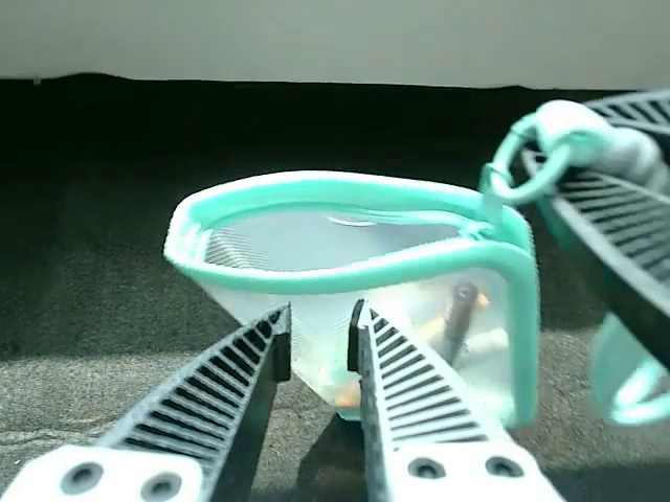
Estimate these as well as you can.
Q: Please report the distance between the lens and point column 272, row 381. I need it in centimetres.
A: 12.3 cm
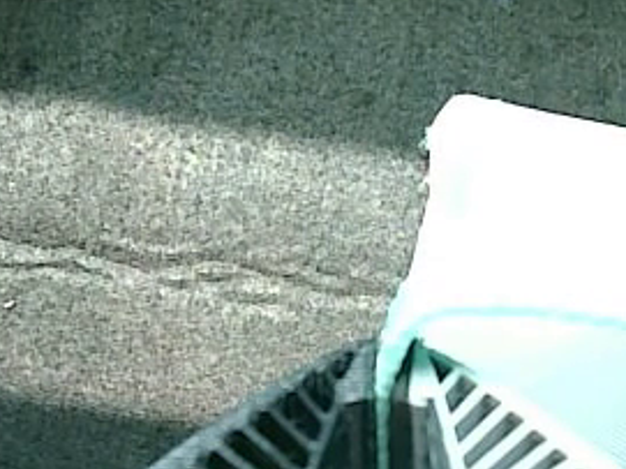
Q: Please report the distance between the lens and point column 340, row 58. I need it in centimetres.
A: 32.1 cm
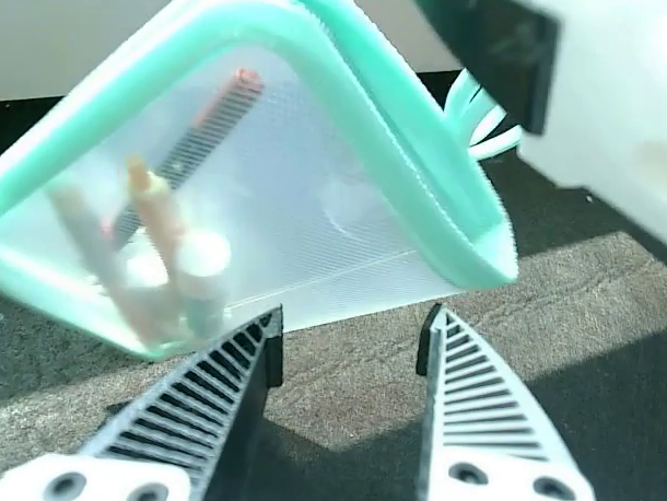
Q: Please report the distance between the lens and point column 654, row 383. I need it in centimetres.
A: 42.1 cm
